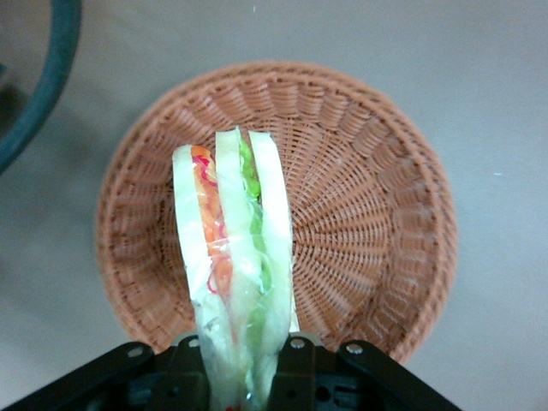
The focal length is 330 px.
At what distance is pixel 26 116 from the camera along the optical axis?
317mm

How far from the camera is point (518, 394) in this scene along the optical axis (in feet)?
1.10

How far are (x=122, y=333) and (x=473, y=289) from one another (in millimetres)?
359

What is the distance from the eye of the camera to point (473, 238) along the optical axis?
1.031 ft

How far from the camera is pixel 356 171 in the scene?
29.5cm

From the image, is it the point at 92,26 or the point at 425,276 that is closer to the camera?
the point at 425,276

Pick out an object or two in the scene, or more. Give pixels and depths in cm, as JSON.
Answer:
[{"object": "sandwich", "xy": [234, 258], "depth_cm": 12.1}]

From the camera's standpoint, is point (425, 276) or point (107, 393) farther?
point (425, 276)

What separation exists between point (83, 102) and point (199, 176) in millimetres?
252

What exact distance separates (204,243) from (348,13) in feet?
0.87

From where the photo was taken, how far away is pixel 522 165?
0.989 ft

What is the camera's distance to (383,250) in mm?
304

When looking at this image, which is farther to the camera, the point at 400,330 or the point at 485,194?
the point at 485,194

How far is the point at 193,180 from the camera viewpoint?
5.16 inches

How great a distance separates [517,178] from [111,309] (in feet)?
1.37

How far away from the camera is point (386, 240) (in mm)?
303

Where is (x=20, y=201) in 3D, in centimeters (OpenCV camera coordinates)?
(-25.6, -0.8, 33.1)

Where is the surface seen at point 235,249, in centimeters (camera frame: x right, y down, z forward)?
(-1.5, 1.5, 12.2)
